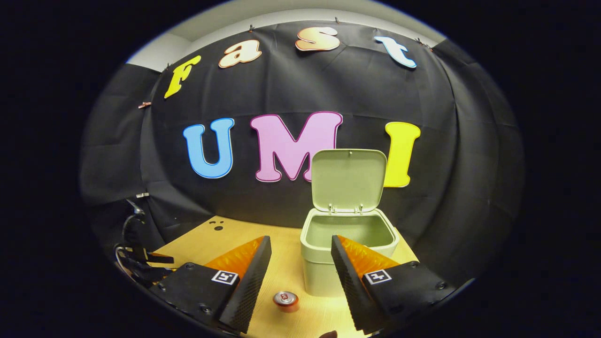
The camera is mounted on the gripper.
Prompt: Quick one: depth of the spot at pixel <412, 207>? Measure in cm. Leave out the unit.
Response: 56.1

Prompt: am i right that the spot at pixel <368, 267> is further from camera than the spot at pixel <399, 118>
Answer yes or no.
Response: no

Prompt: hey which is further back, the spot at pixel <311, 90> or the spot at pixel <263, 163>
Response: spot at pixel <263, 163>

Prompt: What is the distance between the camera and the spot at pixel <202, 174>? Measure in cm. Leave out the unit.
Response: 65.8

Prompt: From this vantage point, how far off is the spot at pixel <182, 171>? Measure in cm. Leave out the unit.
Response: 67.1

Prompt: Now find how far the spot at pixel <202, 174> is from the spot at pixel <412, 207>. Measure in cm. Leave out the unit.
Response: 106.8

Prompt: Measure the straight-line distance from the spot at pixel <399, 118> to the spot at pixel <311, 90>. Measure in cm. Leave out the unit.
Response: 35.9

